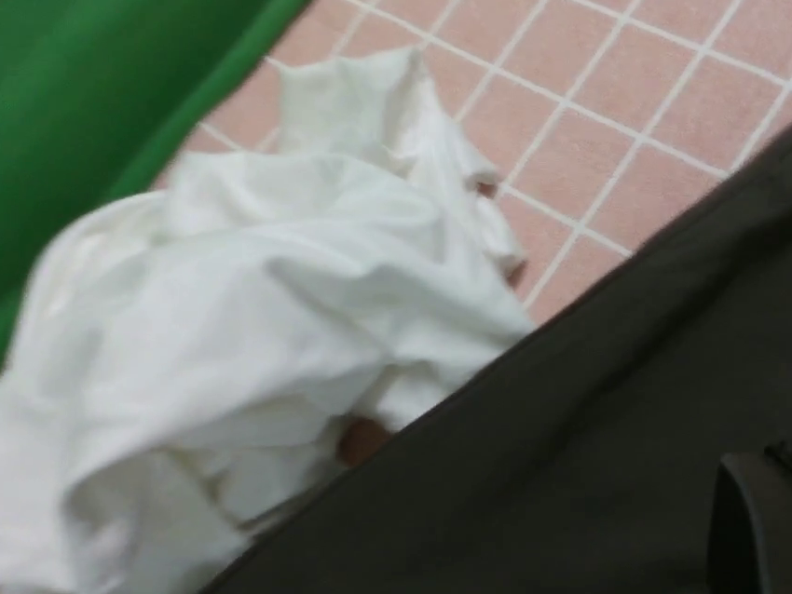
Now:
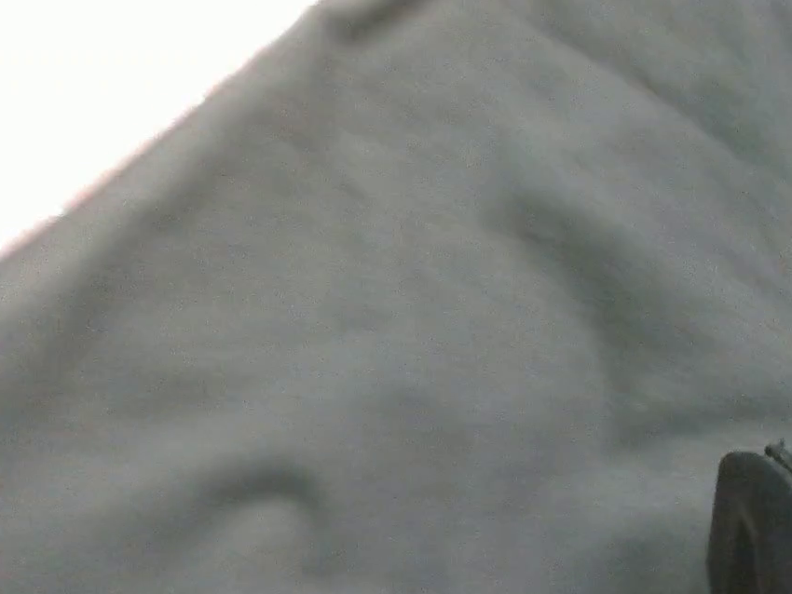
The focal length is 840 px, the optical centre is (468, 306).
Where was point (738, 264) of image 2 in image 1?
out of view
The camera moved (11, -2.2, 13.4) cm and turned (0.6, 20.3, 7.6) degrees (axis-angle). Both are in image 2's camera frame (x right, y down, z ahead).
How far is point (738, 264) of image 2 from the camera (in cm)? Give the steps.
Match in image 1: out of view, so can't triangulate
Estimated depth ≈ 21.3 cm
